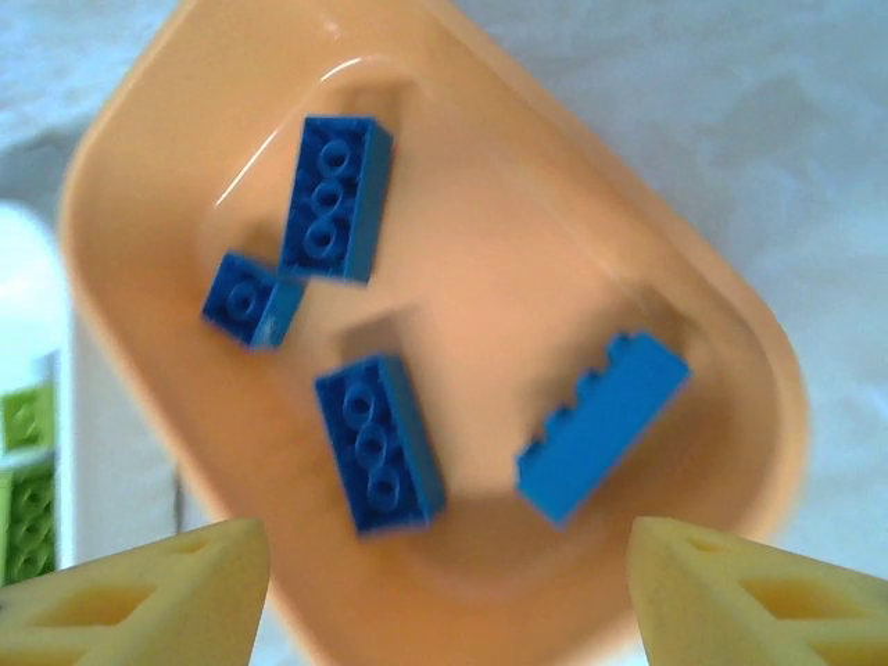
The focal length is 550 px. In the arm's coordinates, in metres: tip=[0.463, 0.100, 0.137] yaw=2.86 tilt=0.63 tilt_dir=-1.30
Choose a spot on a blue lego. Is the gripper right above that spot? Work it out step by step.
Blue lego: pixel (562, 468)
Going straight down, the gripper lands at: (542, 467)
Error right in the image: about 0.006 m
Error up in the image: about 0.000 m
Image right, in the arm's axes = (cos(yaw), sin(yaw)) = (cos(2.86), sin(2.86)) = (-0.961, 0.278)
Image up, in the arm's axes = (-sin(yaw), cos(yaw)) = (-0.278, -0.961)
Move = error right * image right + error up * image up = 0.006 * (-0.961, 0.278) + 0.000 * (-0.278, -0.961) = (-0.006, 0.002) m
Target = tip + move = (0.463, 0.100) + (-0.006, 0.002) = (0.457, 0.102) m
Length of the move = sqrt((-0.006)^2 + 0.002^2) = 0.006 m
Lined up (within 0.02 m)? 0.006 < 0.02, so yes
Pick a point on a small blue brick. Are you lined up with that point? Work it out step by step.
Small blue brick: pixel (390, 475)
Going straight down, the gripper lands at: (542, 467)
Error right in the image: about -0.058 m
Error up in the image: about -0.007 m
Image right, in the arm's axes = (cos(yaw), sin(yaw)) = (cos(2.86), sin(2.86)) = (-0.961, 0.278)
Image up, in the arm's axes = (-sin(yaw), cos(yaw)) = (-0.278, -0.961)
Move = error right * image right + error up * image up = -0.058 * (-0.961, 0.278) + (-0.007) * (-0.278, -0.961) = (0.058, -0.009) m
Target = tip + move = (0.463, 0.100) + (0.058, -0.009) = (0.521, 0.091) m
Length of the move = sqrt(0.058^2 + (-0.009)^2) = 0.059 m
Lined up (within 0.02 m)? 0.059 >= 0.02, so no
